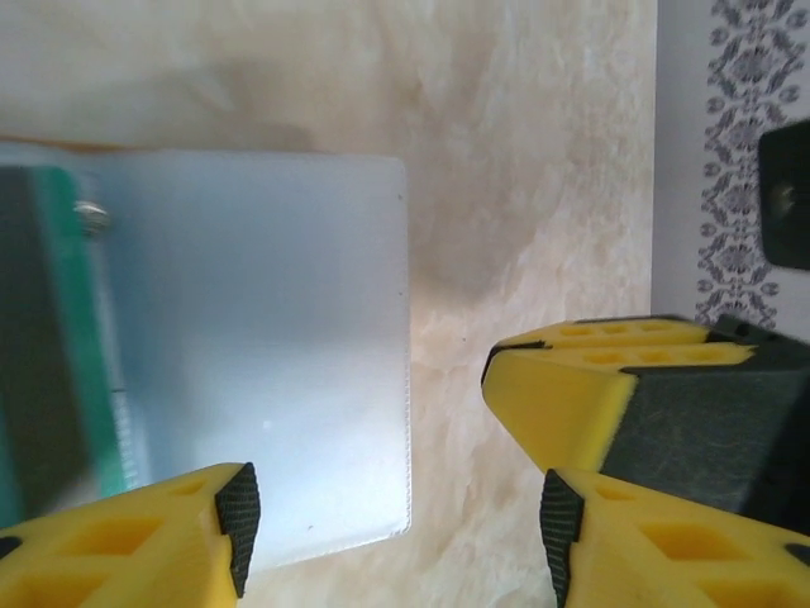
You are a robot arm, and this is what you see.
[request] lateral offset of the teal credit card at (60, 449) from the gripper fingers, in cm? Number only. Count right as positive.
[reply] -6.3
